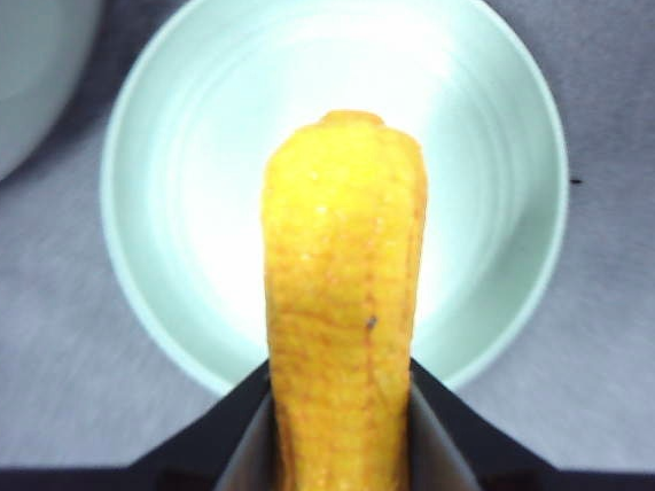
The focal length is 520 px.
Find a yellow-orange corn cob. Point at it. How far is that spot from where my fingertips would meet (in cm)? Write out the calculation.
Where the fingertips would meet: pixel (340, 370), depth ≈ 13.4 cm
Yellow-orange corn cob: pixel (345, 180), depth ≈ 9.4 cm
Forward = object depth − fingertip depth = 9.4 − 13.4 = -4.0 cm
Right of the fingertips ≈ 0.1 cm
Down from the fingertips ≈ -4.2 cm
Straight-line distance = √(forward² + right² + down²) = √((-4.0)² + 0.1² + (-4.2)²) = 5.8 cm
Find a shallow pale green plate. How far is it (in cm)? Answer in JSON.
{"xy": [238, 71], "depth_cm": 23.8}
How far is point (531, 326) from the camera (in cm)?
24.6
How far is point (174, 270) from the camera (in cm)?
24.7
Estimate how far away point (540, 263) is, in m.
0.22
